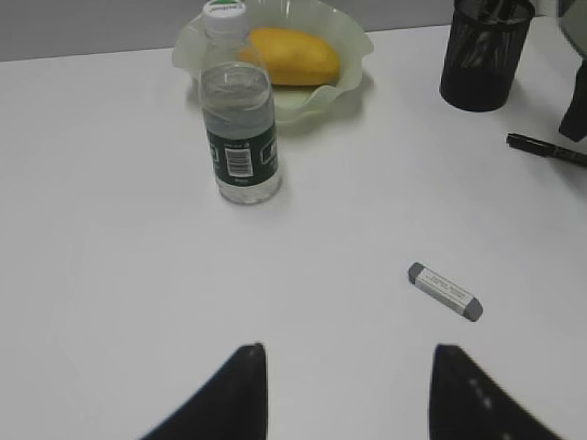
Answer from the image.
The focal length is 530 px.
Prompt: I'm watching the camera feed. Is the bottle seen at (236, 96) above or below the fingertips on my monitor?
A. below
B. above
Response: B

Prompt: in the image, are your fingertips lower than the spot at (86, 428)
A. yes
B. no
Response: B

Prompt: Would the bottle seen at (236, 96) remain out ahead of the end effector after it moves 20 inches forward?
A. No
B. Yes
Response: A

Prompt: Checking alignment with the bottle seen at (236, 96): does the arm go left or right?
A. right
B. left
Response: B

